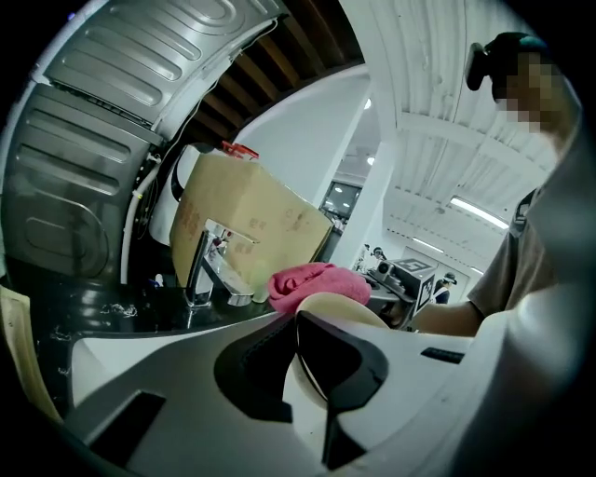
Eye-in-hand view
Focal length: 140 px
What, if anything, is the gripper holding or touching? The gripper appears to be holding a rounded, cream-coloured dish between its black fingers.
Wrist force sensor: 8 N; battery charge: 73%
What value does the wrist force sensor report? The wrist force sensor reports 8 N.
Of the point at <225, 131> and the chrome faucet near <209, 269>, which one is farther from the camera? For the chrome faucet near <209, 269> versus the point at <225, 131>, the deeper object is the point at <225, 131>.
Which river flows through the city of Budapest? The Danube
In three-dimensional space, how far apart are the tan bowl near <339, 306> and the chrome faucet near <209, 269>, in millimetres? The tan bowl near <339, 306> and the chrome faucet near <209, 269> are 187 mm apart.
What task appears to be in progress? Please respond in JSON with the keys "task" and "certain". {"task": "handling a dish near a tap", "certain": false}
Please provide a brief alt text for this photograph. Fisheye gripper view of an indoor workspace
